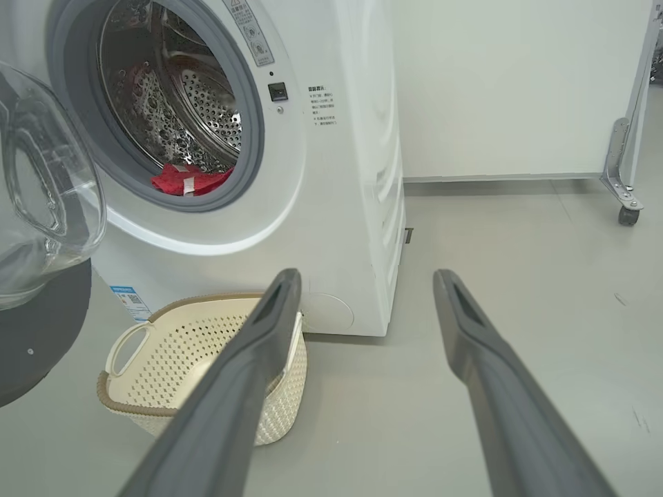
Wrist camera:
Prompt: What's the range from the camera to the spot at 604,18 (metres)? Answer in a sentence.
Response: The spot at 604,18 sits about 0.731 m away.

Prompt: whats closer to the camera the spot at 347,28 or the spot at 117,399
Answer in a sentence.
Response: The spot at 347,28 is closer.

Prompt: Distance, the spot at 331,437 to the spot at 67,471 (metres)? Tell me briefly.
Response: Close to 0.426 m.

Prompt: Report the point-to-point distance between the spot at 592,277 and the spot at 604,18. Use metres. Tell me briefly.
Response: ~0.580 m

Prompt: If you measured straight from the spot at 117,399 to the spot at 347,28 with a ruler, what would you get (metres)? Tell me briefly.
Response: About 0.560 m.

